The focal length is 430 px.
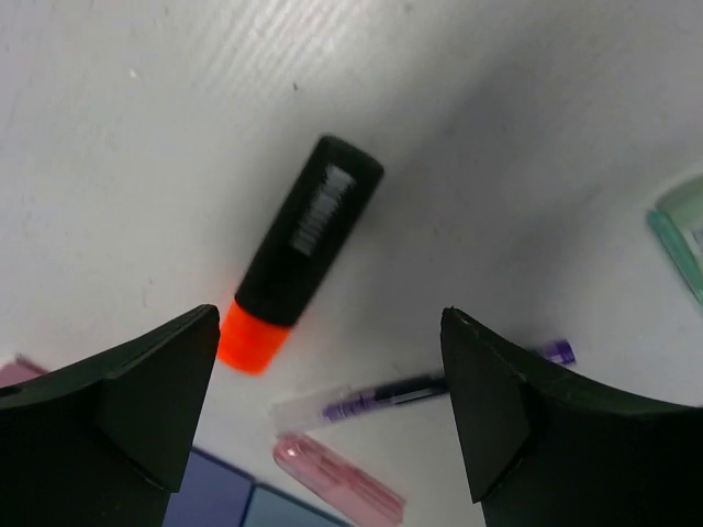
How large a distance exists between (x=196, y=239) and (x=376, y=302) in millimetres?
77

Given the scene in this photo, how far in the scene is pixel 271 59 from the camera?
0.133 m

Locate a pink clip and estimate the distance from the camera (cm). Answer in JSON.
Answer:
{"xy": [335, 478], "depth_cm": 23.1}

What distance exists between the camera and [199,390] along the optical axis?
13.1 centimetres

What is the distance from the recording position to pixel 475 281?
0.166 meters

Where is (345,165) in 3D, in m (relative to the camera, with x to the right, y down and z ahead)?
(0.001, -0.032, 0.137)

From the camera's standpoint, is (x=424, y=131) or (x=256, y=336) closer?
(x=424, y=131)

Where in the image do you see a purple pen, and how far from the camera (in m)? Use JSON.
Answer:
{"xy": [417, 392], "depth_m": 0.194}

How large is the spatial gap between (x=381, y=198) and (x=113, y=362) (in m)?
0.098

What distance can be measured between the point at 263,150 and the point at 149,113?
41 mm

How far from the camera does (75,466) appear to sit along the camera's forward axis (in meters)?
0.072

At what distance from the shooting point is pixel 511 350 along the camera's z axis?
10.2cm

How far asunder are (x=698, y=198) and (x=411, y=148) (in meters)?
0.089

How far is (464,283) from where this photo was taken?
0.548ft

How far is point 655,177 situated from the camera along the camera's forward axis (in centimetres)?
13.8

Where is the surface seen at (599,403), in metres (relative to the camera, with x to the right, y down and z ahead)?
(0.041, 0.022, 0.068)

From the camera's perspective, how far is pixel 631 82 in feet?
0.409

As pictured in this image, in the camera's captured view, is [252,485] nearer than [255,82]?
No

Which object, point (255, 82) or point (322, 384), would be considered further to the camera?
point (322, 384)
